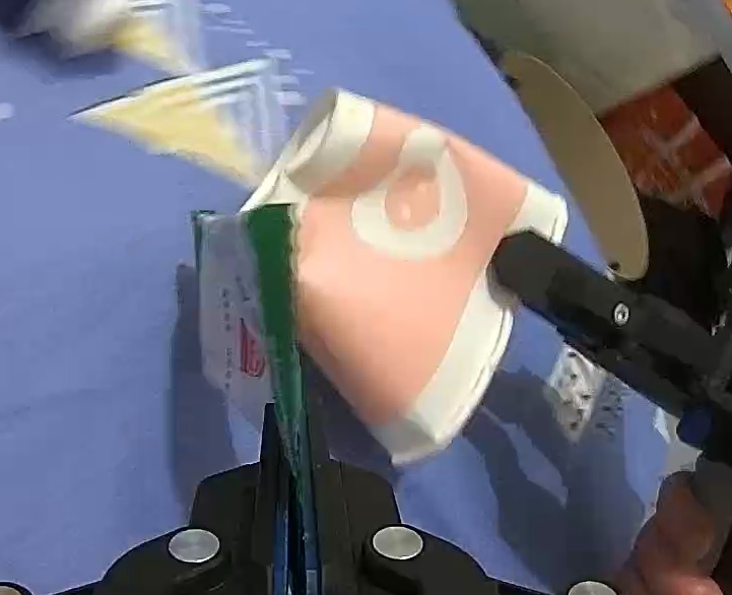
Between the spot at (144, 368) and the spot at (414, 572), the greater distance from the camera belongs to the spot at (144, 368).
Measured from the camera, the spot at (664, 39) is 49 cm away.
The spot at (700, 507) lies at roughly 18 cm from the camera.
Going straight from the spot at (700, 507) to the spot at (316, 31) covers 26 cm.
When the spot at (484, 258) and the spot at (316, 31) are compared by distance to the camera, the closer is the spot at (484, 258).
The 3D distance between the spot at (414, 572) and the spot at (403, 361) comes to 9 cm.
